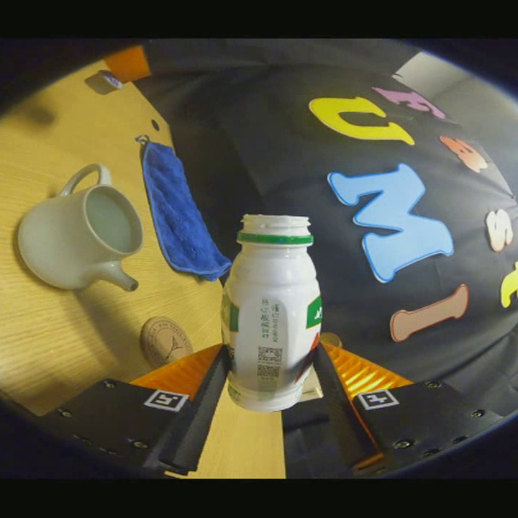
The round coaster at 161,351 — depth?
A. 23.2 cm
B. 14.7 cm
A
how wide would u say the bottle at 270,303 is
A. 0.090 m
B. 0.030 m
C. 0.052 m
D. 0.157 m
C
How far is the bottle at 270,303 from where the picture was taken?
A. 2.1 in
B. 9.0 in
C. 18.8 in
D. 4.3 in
D
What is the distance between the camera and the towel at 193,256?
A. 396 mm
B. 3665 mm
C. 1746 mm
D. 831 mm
A
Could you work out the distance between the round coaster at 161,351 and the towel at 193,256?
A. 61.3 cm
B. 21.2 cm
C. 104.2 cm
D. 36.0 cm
B
